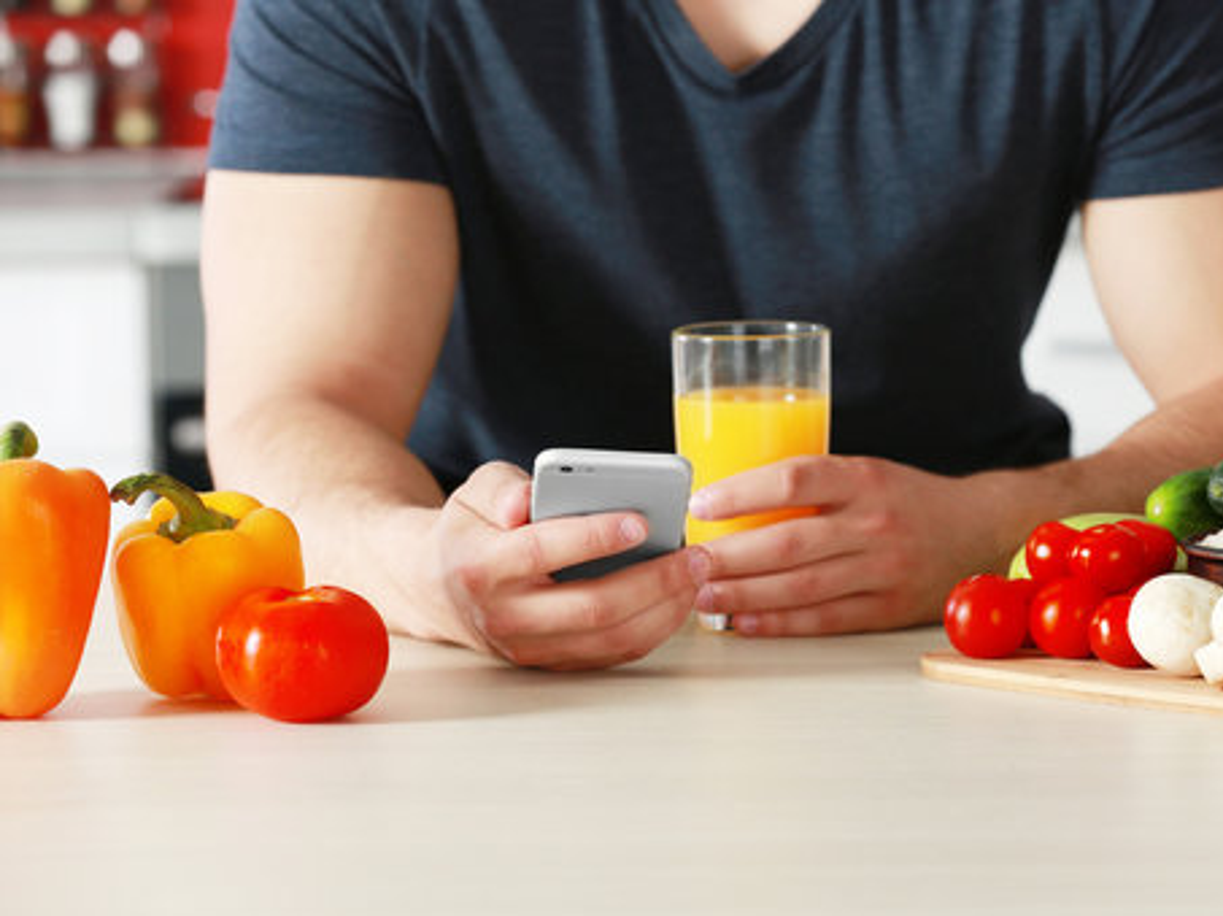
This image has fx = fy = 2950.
Of the glass of orange juice @ (x=749, y=406) and the red tomato @ (x=303, y=652), the camera is closer to the red tomato.
Depth-wise, of pixel (x=349, y=14) and pixel (x=1186, y=698), the nearer is pixel (x=1186, y=698).
The distance between the camera and pixel (x=751, y=206) comes out to 5.8 feet.
Relative to the camera, the orange bell pepper @ (x=193, y=576) sits at a depth of 4.3 feet.
Measured from the camera, the closer of the white smartphone and pixel (x=271, y=468) is the white smartphone.
